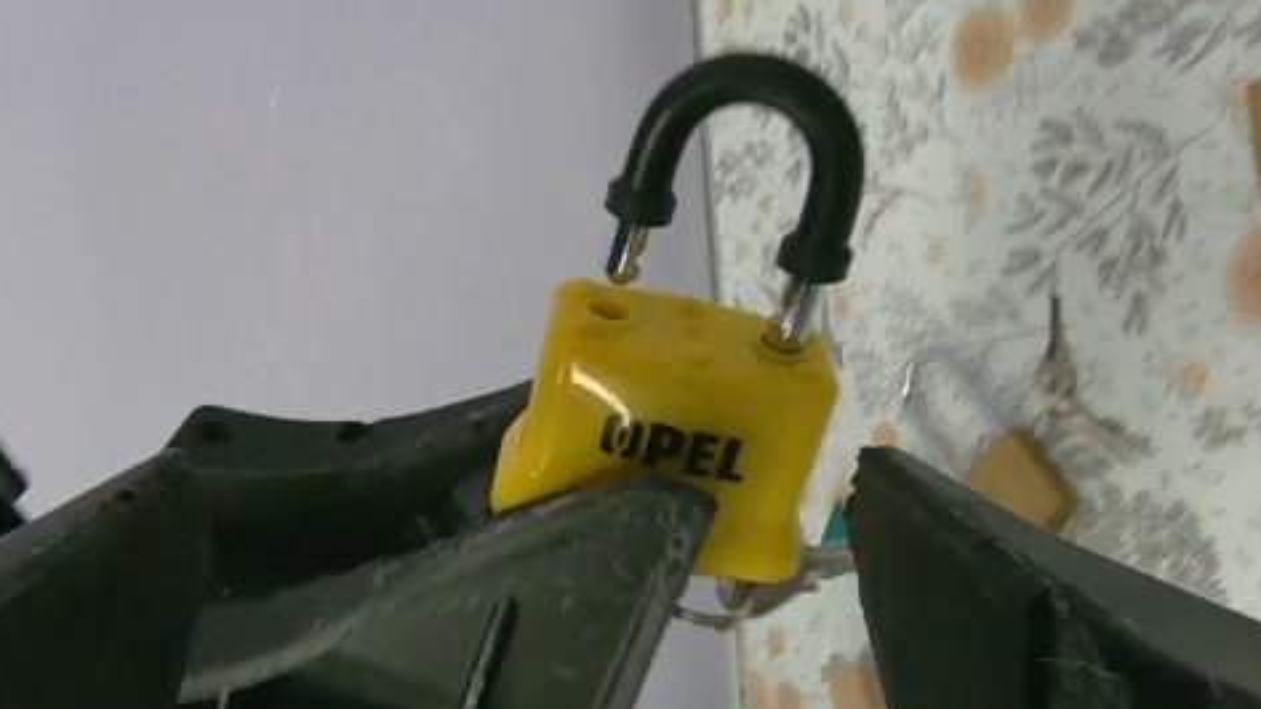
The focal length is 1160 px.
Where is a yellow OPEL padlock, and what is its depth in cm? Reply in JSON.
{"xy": [683, 387], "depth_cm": 16.3}
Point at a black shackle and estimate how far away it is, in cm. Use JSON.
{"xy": [745, 78], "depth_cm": 15.9}
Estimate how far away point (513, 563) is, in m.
0.17
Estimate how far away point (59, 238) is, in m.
0.70
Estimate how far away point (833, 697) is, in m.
0.62
